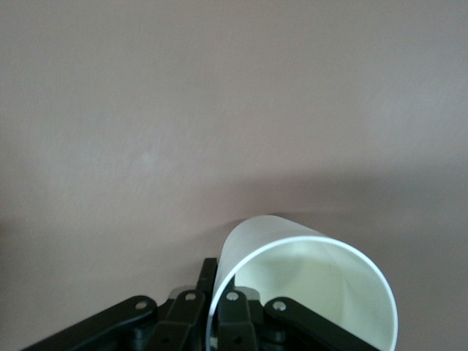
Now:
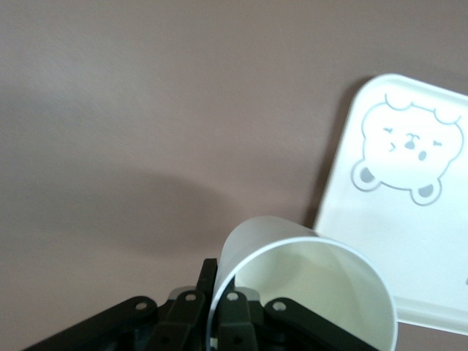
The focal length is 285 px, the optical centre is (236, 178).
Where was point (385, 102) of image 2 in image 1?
out of view
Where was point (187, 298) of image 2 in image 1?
on the gripper
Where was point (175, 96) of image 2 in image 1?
out of view
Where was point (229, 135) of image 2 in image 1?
out of view
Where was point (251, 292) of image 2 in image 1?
moved
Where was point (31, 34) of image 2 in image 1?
out of view
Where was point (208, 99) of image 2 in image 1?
out of view
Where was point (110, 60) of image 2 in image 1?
out of view
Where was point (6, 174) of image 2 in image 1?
[337, 75]
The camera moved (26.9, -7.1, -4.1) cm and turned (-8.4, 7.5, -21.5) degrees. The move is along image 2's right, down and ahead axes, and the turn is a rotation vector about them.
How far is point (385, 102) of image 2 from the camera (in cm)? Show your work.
In image 1: out of view, so can't triangulate
Depth by eye ≈ 25.2 cm
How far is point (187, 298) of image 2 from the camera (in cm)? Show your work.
In image 1: it moves with the camera, so can't triangulate
Depth by eye ≈ 11.9 cm
